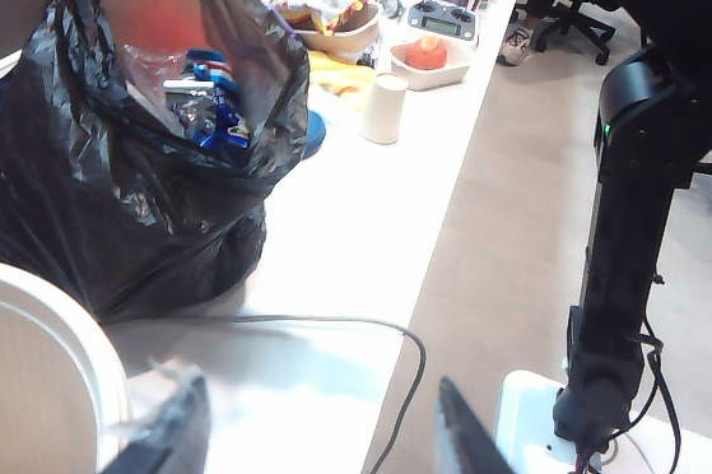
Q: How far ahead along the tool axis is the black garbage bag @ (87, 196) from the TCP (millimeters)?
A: The black garbage bag @ (87, 196) lies ahead of the gripper tips, along the gripper axis, by 338 millimeters.
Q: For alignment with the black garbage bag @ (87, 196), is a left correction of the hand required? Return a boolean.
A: true
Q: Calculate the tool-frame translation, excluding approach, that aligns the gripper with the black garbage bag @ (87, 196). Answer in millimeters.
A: The in-plane displacement from the gripper axis to the black garbage bag @ (87, 196) amounts to 231 millimeters to the left and 171 millimeters down.
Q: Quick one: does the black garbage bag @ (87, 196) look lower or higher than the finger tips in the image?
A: The black garbage bag @ (87, 196) is higher in the image.
